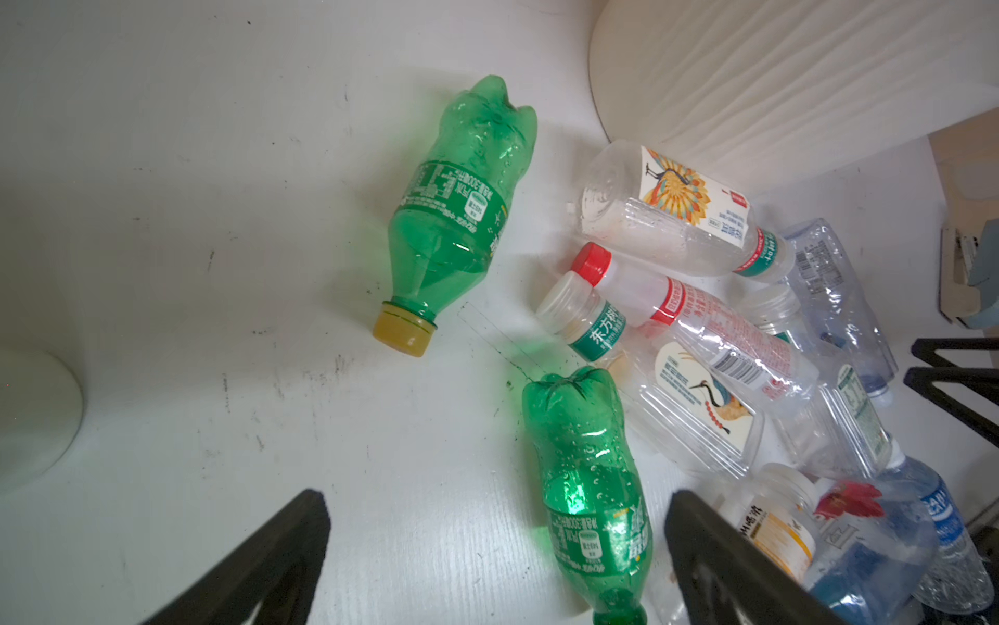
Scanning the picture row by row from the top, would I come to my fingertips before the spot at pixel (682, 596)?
Yes.
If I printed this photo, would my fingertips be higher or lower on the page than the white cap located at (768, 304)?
In the photo, the fingertips appear lower than the white cap located at (768, 304).
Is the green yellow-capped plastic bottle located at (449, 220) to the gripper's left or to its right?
My answer: left.
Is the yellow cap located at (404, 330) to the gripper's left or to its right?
My answer: left.
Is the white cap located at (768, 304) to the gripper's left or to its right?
My answer: right.
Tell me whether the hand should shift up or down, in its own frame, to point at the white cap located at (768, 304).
It's down.
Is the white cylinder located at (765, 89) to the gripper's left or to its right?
My answer: right.
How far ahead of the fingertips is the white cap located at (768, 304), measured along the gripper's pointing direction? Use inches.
That'd be 8.2 in.
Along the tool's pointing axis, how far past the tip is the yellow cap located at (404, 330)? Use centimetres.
Approximately 9.6 cm.
